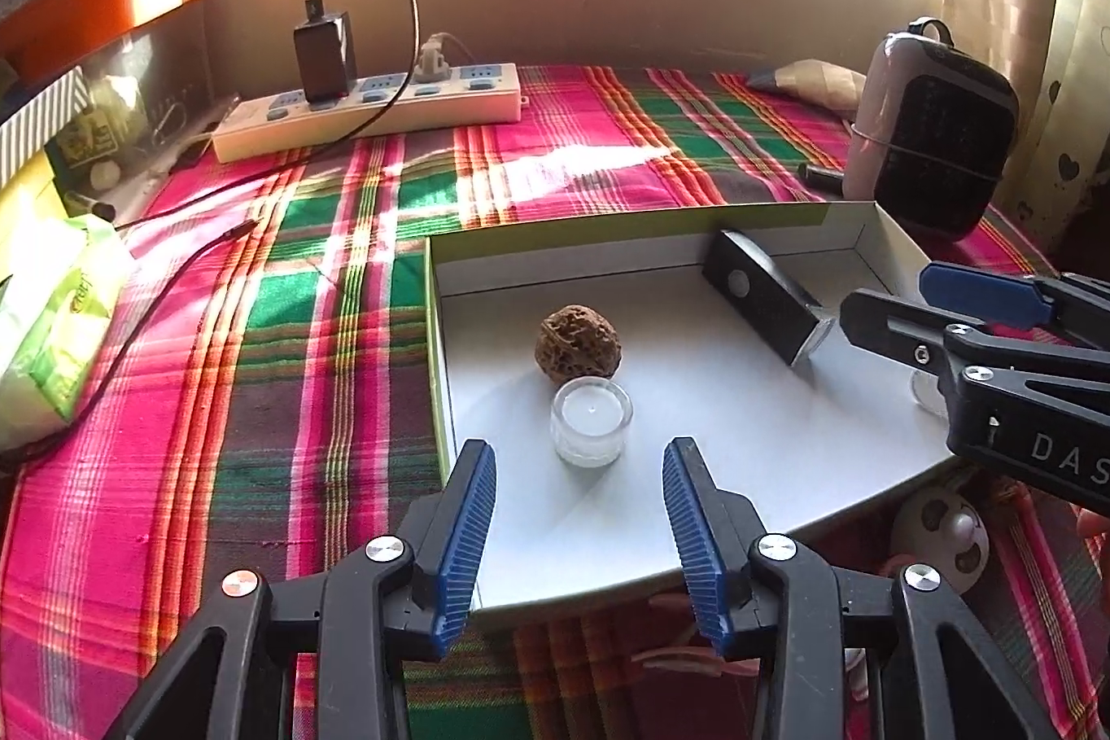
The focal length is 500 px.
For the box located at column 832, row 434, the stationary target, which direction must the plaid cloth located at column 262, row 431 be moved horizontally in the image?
Right
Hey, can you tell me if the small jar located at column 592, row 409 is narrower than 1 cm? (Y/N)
N
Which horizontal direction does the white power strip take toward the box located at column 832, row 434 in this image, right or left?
Right
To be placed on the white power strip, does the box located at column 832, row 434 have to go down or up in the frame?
Up
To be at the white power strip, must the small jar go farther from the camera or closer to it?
Farther
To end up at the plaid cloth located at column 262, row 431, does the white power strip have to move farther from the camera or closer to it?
Closer
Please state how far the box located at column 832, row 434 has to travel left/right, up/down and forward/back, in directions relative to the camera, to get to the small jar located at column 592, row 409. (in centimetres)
Left: 9.8 cm, up: 1.6 cm and back: 1.6 cm
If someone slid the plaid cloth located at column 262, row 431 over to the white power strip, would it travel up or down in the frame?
Up
